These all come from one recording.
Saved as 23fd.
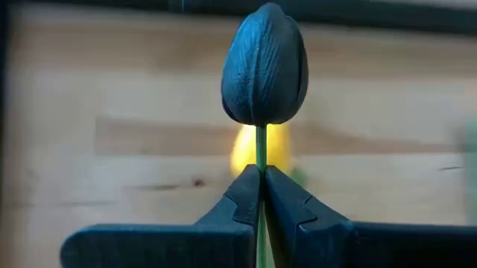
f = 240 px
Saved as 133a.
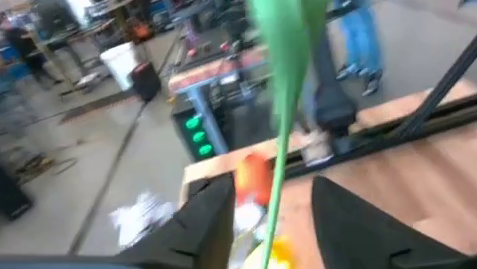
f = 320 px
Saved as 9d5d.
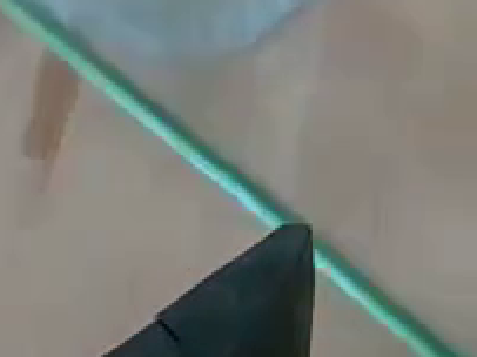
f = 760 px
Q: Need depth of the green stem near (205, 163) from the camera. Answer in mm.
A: 146 mm
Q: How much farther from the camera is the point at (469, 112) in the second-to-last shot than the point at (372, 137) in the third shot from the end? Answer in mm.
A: 499 mm
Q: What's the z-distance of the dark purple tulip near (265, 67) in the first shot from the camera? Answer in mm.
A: 87 mm
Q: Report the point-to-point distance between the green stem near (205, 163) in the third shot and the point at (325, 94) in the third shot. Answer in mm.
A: 27 mm
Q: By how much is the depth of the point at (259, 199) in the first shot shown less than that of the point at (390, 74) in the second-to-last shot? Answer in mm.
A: 2585 mm
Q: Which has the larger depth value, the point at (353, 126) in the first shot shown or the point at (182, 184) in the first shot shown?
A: the point at (353, 126) in the first shot shown
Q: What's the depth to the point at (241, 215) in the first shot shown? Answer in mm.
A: 63 mm
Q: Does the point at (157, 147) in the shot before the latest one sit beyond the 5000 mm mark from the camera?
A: no
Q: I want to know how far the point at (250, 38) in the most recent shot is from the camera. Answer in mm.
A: 153 mm
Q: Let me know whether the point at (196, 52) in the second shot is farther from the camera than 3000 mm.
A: no
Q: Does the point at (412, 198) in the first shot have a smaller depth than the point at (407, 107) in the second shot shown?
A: yes
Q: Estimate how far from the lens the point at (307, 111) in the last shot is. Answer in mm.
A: 148 mm
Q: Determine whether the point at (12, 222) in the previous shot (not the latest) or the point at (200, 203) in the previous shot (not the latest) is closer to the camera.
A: the point at (200, 203) in the previous shot (not the latest)
